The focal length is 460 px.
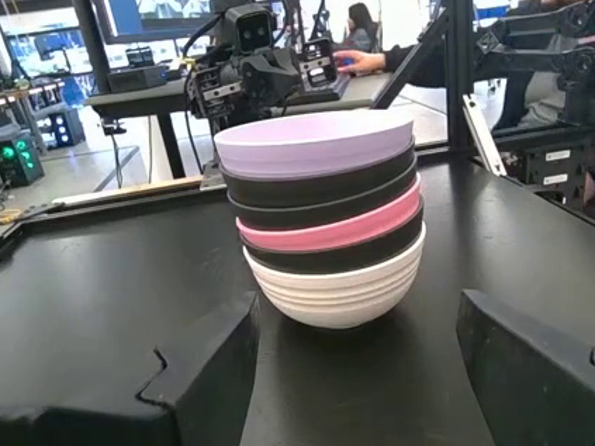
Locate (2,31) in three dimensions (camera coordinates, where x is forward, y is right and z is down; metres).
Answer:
(4.897, -3.068, -1.990)

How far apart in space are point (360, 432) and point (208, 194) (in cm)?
54.1

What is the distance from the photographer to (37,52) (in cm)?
515.1

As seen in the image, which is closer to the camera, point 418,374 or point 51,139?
point 418,374

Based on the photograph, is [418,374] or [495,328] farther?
[418,374]

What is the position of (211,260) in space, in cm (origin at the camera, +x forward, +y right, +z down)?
(54.0, -10.0, 4.5)

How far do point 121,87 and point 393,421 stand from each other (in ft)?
3.999

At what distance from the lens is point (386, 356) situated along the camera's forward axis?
0.340 m

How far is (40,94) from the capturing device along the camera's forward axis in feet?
17.239

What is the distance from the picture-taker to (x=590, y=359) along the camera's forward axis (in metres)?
0.068

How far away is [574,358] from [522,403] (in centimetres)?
1.3

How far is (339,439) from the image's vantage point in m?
0.278

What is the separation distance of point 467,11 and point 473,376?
28.45 inches

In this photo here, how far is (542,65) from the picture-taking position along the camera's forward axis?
0.791 metres

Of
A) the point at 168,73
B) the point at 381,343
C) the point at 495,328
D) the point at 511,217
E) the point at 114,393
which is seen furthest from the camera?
the point at 168,73

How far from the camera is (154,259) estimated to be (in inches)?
22.38

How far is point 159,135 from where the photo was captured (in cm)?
178.8

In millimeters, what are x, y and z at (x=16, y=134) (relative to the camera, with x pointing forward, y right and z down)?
(4725, -2835, -893)

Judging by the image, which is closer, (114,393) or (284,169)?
(114,393)

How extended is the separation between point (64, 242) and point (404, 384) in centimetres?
54.8

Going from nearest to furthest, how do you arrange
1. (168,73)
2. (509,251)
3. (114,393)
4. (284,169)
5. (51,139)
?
(114,393) → (284,169) → (509,251) → (168,73) → (51,139)

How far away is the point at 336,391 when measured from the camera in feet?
1.036
